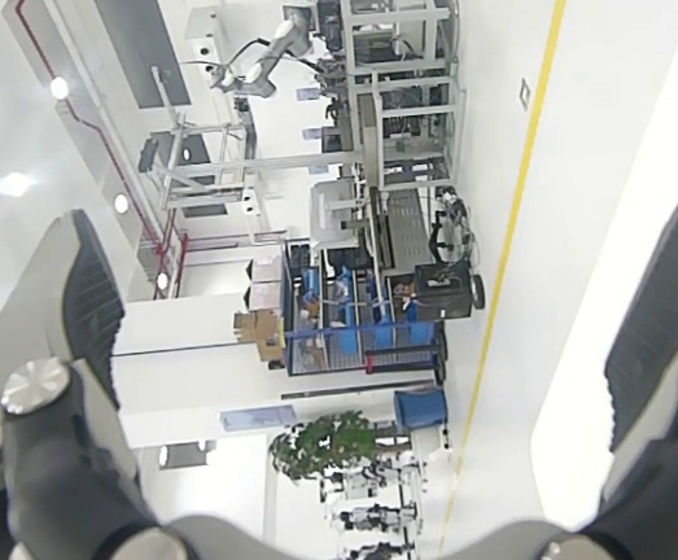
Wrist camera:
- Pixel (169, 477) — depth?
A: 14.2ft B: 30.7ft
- B: 30.7ft
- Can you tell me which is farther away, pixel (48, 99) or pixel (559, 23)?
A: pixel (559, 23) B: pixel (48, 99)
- B: pixel (48, 99)
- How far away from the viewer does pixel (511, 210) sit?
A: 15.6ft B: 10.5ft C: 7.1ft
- B: 10.5ft
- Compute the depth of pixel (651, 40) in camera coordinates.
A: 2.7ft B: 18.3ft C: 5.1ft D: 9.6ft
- C: 5.1ft
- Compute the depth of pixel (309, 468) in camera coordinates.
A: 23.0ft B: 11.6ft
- A: 23.0ft
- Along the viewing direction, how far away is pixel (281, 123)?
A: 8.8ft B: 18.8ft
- B: 18.8ft
